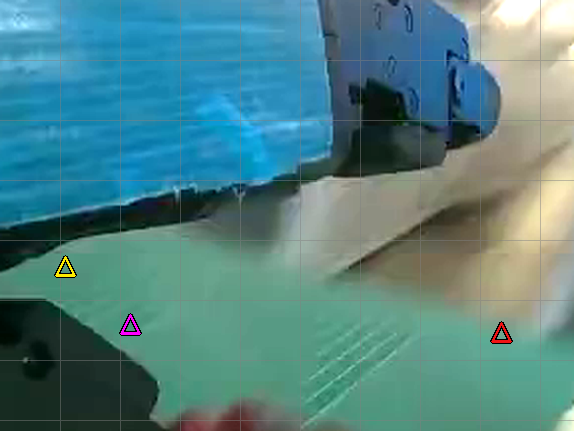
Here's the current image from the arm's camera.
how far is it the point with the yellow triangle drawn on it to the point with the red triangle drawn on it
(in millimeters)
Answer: About 271 mm apart.
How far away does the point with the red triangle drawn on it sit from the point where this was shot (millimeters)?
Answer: That's 495 mm.
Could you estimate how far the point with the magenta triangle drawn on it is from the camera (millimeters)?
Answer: Approximately 369 mm.
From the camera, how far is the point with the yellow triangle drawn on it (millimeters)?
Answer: I'd say 403 mm.
